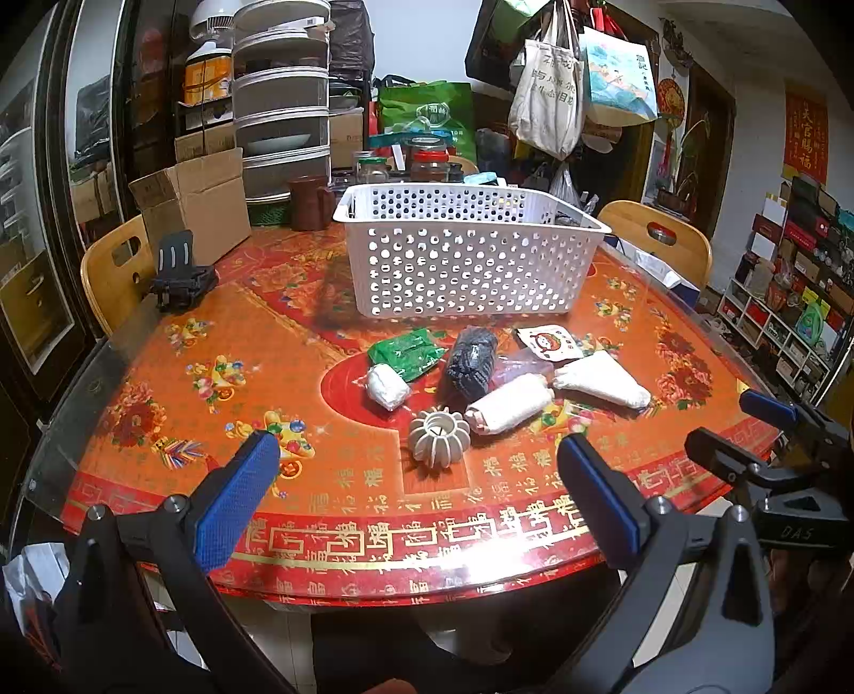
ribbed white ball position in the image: (438, 438)
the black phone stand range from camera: 37.1 centimeters
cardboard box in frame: Yes
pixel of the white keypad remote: No white keypad remote in this image
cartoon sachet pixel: (551, 340)
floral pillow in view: No
